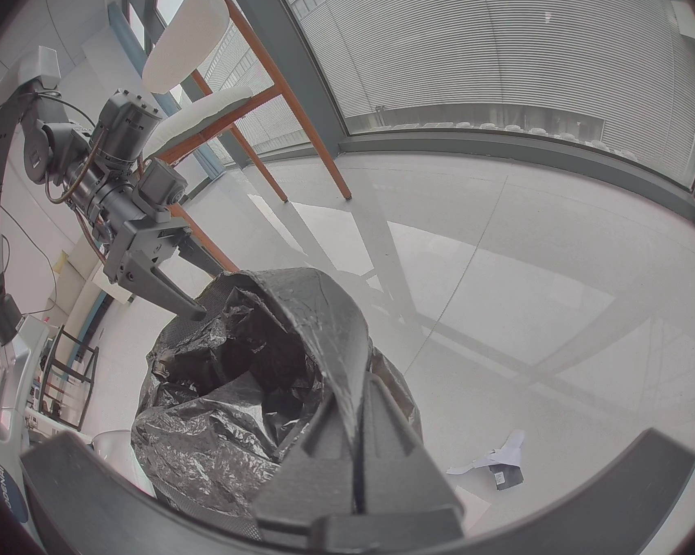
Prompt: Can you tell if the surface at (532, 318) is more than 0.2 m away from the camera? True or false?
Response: True

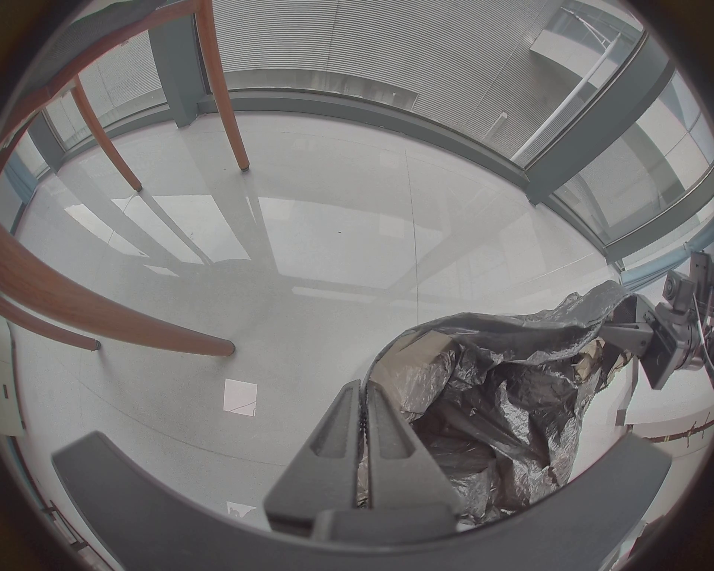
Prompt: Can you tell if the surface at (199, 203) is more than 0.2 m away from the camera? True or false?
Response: True

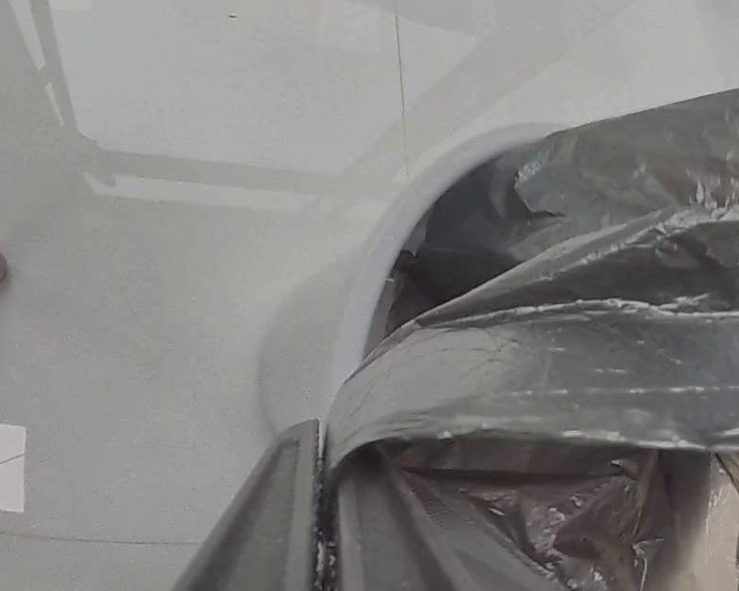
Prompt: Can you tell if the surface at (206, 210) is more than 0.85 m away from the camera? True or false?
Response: False

